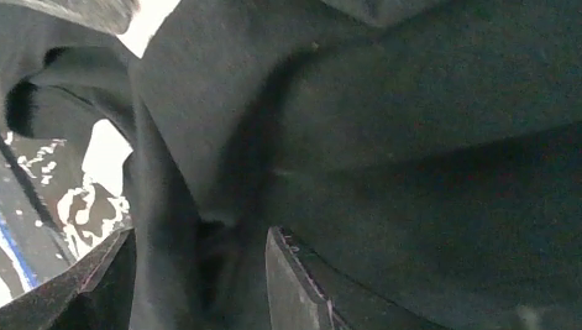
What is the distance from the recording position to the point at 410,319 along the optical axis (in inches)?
3.35

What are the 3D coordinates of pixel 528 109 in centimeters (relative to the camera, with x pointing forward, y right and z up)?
(11.3, 4.6, 1.1)

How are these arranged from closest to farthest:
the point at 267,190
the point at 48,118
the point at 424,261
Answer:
the point at 424,261, the point at 267,190, the point at 48,118

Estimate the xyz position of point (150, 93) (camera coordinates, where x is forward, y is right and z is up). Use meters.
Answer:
(0.145, -0.039, 0.020)

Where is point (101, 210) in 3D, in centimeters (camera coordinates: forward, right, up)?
(27.9, -10.2, -2.5)

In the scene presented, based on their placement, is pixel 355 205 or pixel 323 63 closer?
pixel 323 63

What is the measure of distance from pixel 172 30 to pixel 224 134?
0.032 metres

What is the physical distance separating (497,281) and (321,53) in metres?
0.075

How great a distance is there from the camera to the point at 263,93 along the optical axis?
143 mm

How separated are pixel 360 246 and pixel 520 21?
87 mm

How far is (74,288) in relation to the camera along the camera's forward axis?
92 mm

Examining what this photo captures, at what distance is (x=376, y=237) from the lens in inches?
6.62

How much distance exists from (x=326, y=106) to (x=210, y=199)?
4.8 centimetres

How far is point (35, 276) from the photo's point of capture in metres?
0.376

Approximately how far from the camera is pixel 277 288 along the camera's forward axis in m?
0.137

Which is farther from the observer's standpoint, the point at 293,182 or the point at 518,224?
the point at 293,182

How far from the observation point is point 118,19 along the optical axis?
130 mm

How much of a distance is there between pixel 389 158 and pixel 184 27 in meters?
0.064

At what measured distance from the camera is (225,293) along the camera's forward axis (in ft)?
0.701

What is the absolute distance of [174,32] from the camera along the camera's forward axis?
13.4 cm

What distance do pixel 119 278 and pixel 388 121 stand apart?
7.7cm

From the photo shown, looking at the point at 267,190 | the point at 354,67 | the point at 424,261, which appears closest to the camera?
the point at 354,67

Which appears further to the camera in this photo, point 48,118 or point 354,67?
point 48,118
